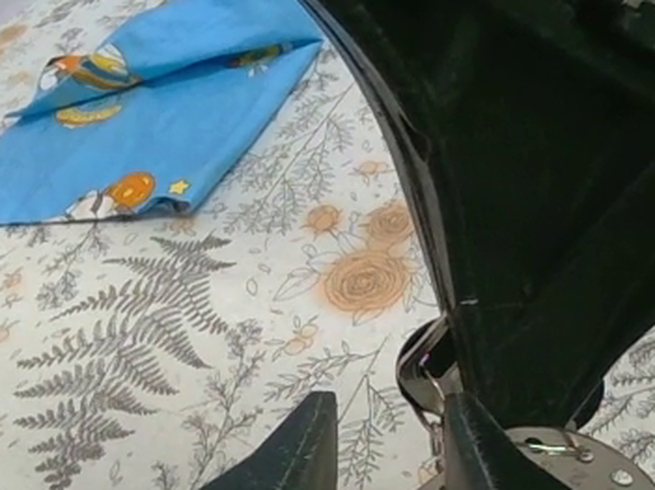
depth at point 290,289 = 39.2 centimeters.
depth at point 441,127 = 12.0 centimeters.
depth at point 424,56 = 11.6 centimeters.
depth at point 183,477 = 32.6 centimeters.
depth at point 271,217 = 43.7 centimeters.
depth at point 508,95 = 12.4 centimeters.
